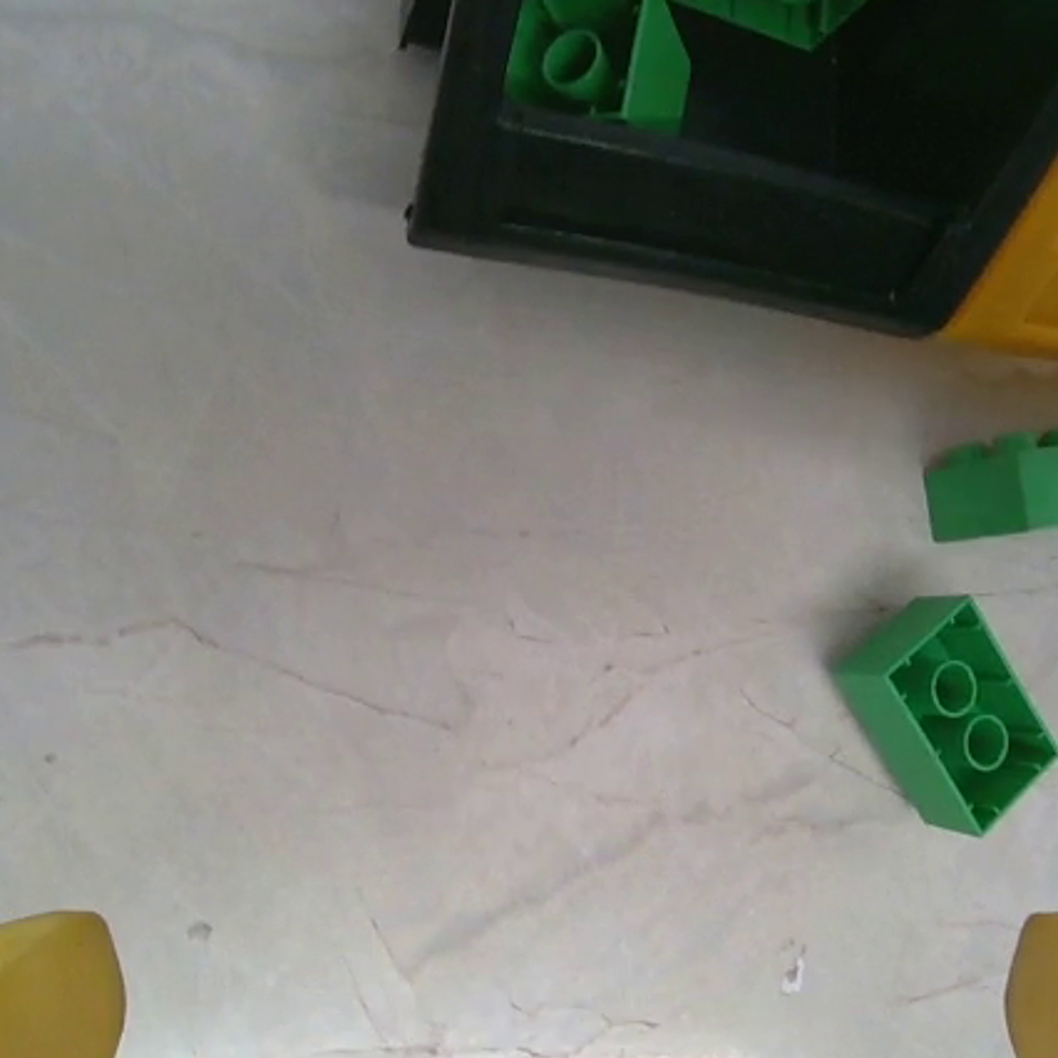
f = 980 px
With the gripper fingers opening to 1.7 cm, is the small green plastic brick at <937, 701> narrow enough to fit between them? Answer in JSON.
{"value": false}
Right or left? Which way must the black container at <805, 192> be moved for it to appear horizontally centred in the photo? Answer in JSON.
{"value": "left"}
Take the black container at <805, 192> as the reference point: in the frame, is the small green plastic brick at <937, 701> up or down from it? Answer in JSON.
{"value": "down"}
